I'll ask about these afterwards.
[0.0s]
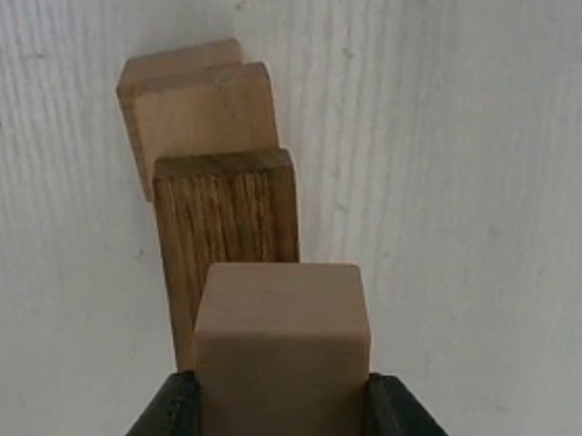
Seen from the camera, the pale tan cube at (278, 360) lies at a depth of 13.5 cm.
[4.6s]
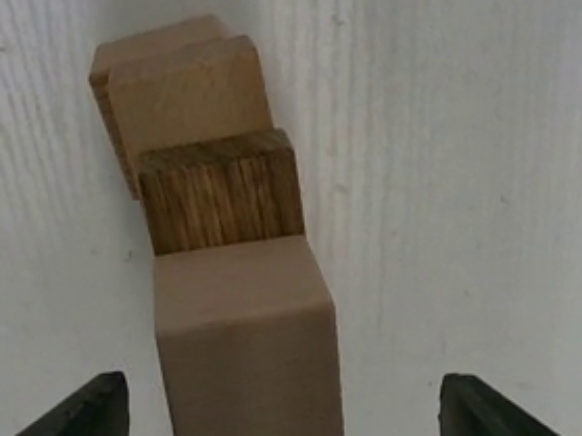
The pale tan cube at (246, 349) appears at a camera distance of 13.5 cm.
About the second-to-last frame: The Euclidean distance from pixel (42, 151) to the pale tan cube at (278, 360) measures 11.8 cm.
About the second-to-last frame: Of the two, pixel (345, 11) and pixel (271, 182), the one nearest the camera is pixel (271, 182).
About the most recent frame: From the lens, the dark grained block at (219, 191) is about 15.6 cm away.
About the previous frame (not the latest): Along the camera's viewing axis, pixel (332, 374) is 13.6 cm out.
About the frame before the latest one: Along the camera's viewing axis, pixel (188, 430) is 10.8 cm out.
